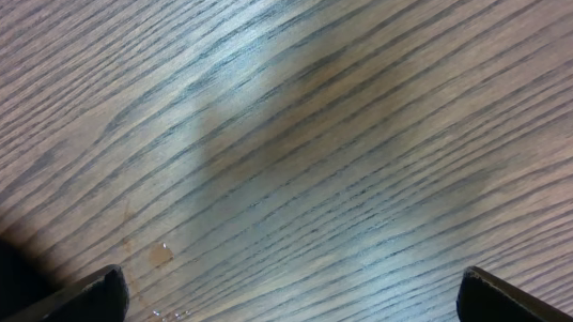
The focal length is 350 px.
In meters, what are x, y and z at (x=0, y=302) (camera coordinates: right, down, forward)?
(-0.133, 0.066, 0.162)

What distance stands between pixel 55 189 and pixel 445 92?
19.9 cm

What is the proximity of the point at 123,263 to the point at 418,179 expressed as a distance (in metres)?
0.163

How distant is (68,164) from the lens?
0.173 meters

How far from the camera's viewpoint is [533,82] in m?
0.160

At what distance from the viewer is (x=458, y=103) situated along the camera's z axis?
16.3cm

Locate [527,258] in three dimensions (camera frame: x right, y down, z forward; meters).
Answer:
(0.132, 0.053, 0.187)

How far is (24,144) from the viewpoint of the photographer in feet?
0.560

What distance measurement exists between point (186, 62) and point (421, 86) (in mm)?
110

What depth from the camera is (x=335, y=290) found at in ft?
0.633

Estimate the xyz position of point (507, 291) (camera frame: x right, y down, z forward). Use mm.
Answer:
(49, 29, 76)

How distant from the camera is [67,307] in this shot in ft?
0.236

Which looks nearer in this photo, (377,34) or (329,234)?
(377,34)

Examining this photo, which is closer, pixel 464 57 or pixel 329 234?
pixel 464 57

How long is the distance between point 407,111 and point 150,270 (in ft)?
0.520

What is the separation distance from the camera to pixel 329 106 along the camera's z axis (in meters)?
0.164

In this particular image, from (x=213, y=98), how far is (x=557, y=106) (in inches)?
6.49

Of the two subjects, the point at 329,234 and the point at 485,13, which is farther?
the point at 329,234

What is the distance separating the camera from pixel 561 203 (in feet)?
0.583

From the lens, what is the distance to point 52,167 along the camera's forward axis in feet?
0.571

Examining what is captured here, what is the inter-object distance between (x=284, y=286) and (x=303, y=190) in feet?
0.188
